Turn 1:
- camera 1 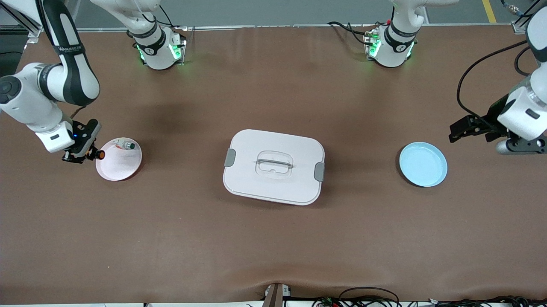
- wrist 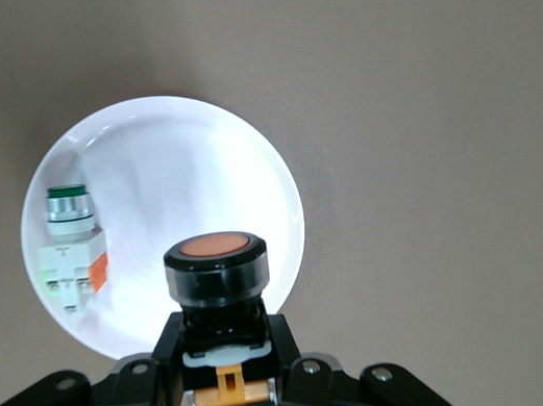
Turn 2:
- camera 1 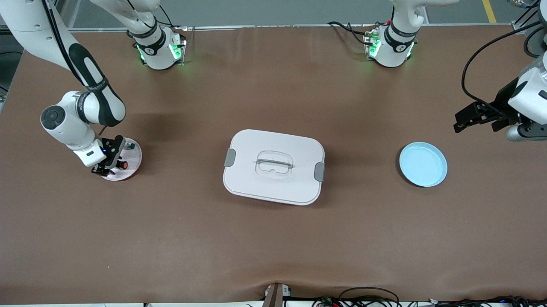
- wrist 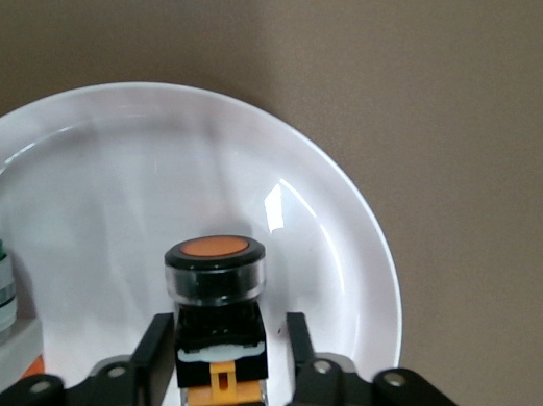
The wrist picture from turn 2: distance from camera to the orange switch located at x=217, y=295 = 12.5 centimeters
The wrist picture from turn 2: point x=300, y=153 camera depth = 14.5 centimeters
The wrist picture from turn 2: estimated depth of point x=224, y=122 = 14.1 centimeters
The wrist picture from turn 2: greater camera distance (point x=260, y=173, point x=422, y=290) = point x=422, y=290
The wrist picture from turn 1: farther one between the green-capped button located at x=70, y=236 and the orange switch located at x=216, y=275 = the green-capped button
